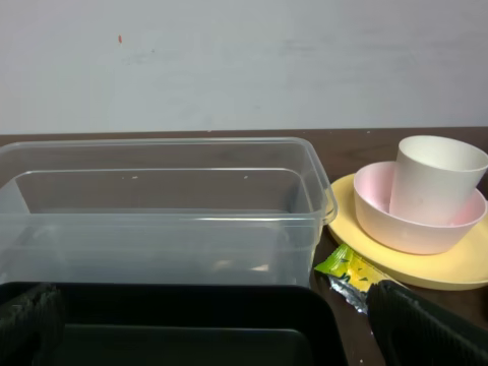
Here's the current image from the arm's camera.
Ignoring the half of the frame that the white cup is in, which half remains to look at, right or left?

left

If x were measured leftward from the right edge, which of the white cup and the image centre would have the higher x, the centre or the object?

the centre

